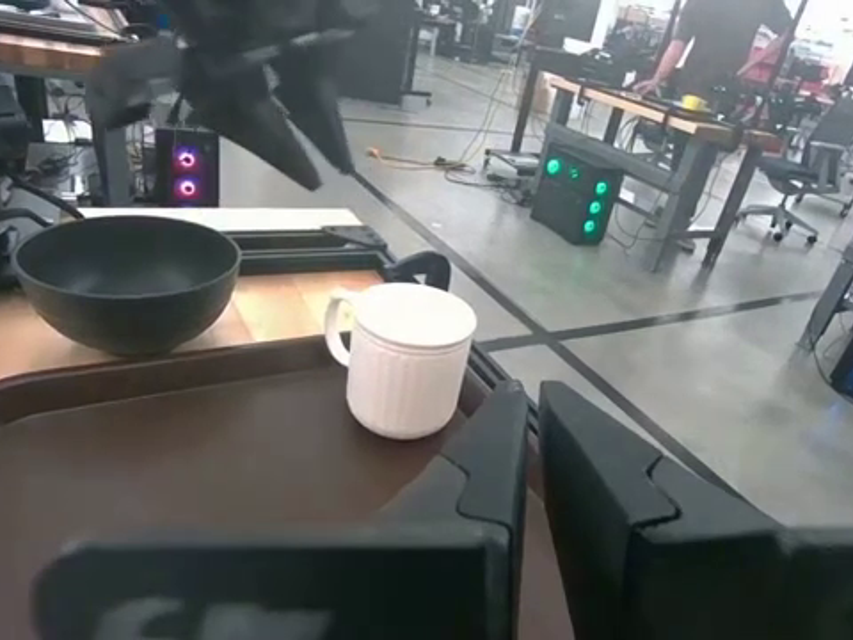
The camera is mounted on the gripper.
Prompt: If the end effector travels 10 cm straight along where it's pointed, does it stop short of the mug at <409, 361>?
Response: yes

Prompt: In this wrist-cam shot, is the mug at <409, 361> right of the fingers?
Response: no

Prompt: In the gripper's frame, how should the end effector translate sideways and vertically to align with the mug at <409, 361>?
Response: left: 5.8 cm / down: 10.7 cm

